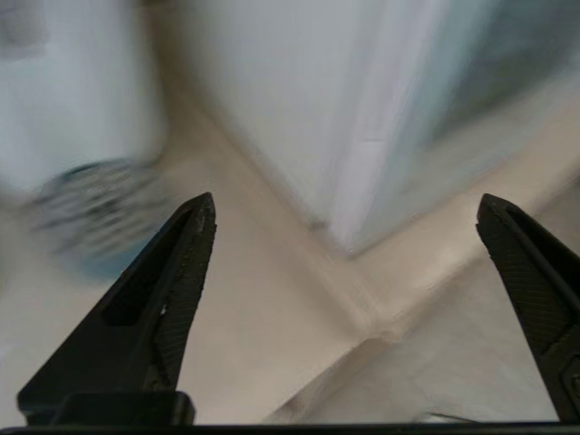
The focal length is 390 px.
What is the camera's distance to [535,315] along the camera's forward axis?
9.8cm

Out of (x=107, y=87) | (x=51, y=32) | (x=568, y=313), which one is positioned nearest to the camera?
(x=568, y=313)

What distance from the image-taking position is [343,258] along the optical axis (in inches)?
17.38

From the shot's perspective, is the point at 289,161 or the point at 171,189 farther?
the point at 171,189

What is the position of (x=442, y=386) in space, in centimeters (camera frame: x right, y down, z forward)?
(51.5, 56.8, 127.8)

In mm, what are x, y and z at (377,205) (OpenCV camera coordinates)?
(90, -13, 393)

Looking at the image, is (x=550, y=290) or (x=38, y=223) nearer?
(x=550, y=290)

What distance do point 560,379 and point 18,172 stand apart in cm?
48.1

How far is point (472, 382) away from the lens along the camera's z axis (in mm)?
1295

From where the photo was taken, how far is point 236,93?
0.463 m

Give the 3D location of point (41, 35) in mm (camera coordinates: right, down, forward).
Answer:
(-196, -144, 323)

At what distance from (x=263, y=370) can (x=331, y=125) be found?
24.0 centimetres

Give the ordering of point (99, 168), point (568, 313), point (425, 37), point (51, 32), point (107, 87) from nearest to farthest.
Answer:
point (568, 313), point (425, 37), point (51, 32), point (107, 87), point (99, 168)

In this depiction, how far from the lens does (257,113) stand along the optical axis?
442 mm

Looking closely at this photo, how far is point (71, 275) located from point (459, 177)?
0.482 m

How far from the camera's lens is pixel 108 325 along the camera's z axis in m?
0.085

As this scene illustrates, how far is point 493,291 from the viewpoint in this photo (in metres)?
1.485

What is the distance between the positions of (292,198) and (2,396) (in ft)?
1.085

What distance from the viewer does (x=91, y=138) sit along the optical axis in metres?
0.419

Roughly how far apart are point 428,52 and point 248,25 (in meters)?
0.197

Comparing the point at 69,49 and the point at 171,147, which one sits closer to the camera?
the point at 69,49

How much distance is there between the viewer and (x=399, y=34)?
0.785ft

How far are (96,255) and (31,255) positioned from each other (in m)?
0.100
